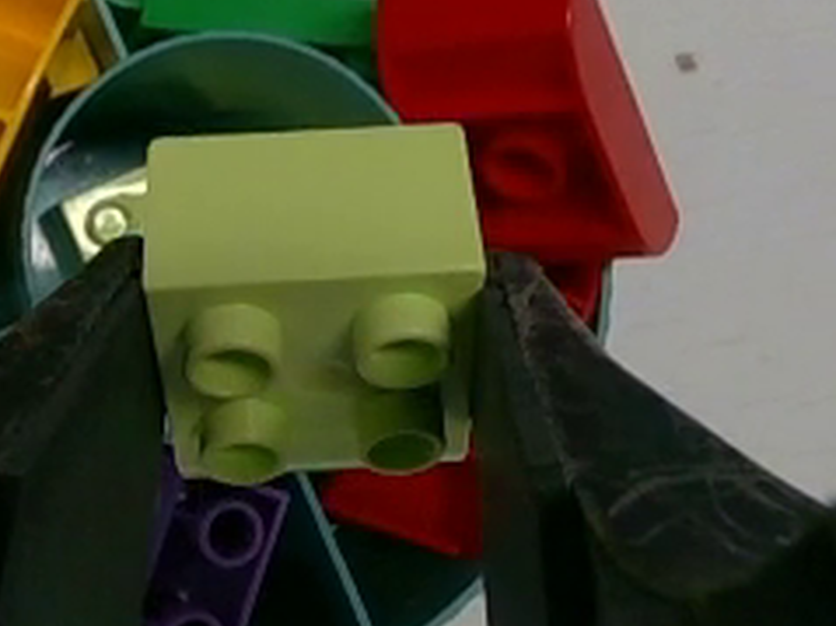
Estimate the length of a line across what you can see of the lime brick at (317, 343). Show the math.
True size ≈ 3.6 cm
Edge pixels: (307, 134), (324, 466)
Apparent size = √((324 − 307)² + (466 − 134)²) = 332 px
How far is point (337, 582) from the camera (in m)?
0.224
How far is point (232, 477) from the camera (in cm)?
14.6
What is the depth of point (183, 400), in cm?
14.1
